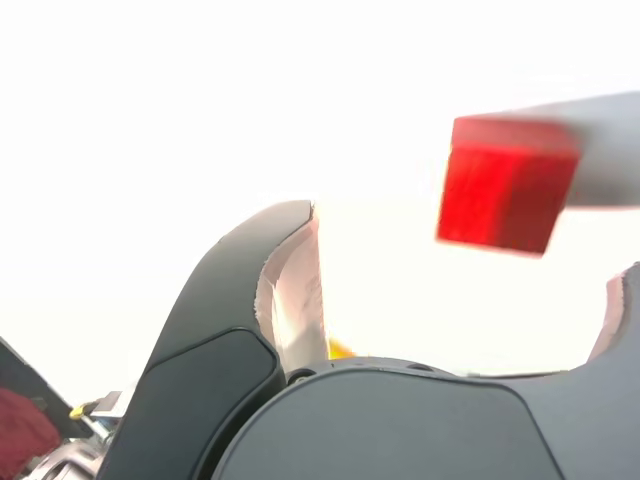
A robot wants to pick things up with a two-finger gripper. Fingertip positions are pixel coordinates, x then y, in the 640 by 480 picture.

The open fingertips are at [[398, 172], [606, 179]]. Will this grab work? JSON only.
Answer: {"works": true}

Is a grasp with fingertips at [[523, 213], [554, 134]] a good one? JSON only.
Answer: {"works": false, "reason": "too_narrow"}

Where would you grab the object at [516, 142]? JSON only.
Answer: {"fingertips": [[416, 164], [579, 180]]}

